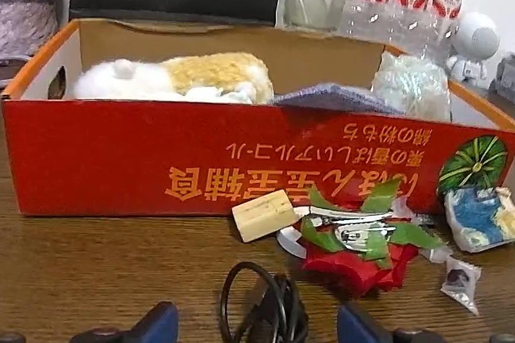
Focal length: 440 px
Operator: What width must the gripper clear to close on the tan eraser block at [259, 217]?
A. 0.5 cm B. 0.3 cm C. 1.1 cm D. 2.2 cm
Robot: D.
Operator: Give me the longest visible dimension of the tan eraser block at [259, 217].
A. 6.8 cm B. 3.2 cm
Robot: B.
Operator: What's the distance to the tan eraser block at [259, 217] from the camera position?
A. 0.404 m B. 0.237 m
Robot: B.
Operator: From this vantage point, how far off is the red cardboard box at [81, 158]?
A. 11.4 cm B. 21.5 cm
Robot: B.
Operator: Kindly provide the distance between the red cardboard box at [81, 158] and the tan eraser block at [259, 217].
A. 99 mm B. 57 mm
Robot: A.
